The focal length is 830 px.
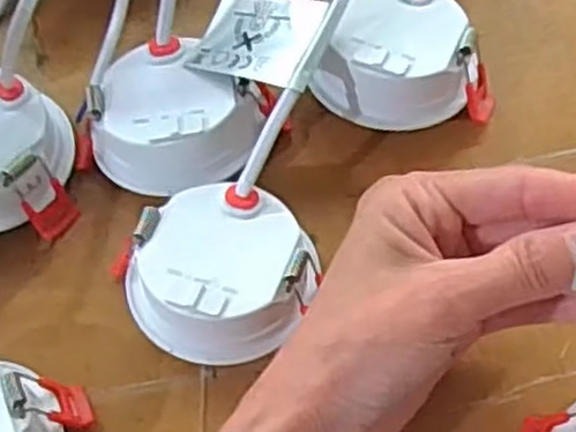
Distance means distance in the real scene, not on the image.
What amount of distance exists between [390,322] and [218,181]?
106 mm

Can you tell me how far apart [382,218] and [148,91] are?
12.1cm

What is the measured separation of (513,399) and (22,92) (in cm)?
22.5

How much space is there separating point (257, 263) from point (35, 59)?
15.4 cm

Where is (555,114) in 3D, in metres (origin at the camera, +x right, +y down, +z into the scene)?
(0.112, -0.042, 0.349)

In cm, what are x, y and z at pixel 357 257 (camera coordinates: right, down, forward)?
(2.2, 1.3, 26.0)

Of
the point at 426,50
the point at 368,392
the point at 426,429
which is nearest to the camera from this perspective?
the point at 368,392

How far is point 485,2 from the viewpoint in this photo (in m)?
0.377

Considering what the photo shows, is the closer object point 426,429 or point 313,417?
point 313,417

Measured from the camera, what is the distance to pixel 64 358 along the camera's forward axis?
31.6cm

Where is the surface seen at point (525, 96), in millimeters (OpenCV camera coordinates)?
(101, -50, 354)

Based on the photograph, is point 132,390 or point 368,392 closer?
point 368,392

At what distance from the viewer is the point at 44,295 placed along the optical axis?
13.00 inches

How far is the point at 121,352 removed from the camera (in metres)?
0.318

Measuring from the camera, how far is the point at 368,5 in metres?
0.342

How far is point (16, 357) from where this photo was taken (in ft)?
1.030

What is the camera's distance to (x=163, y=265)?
0.979 feet

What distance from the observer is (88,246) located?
1.112ft

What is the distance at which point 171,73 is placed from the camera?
0.336 meters

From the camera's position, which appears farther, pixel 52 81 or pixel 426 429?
pixel 52 81

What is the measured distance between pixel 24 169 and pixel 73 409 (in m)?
0.093

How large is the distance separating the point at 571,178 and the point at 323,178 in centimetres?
11.4

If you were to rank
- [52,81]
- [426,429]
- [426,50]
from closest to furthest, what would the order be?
[426,429] → [426,50] → [52,81]
